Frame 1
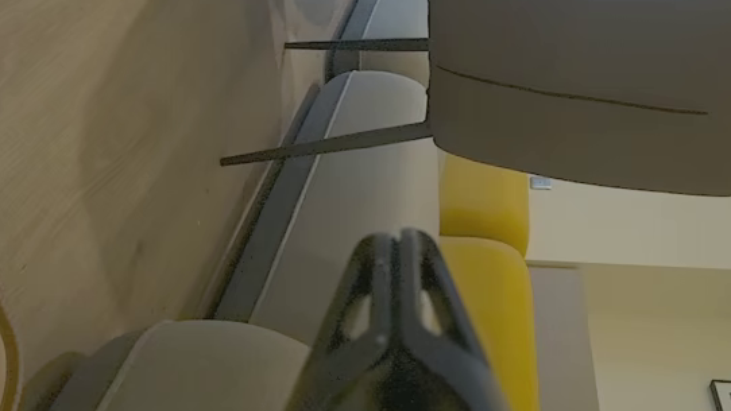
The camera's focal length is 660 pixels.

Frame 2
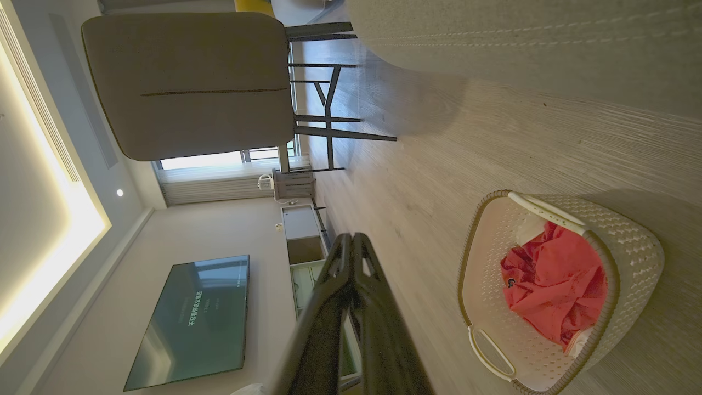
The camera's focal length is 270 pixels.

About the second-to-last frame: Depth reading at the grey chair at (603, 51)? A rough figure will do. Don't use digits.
ninety-two centimetres
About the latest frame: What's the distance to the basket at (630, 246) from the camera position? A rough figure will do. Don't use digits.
twenty-nine centimetres
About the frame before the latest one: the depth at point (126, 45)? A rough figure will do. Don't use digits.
ninety-two centimetres
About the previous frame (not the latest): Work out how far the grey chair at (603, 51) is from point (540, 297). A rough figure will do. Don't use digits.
one hundred sixty-four centimetres
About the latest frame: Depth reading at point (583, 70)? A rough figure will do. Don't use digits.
fifteen centimetres
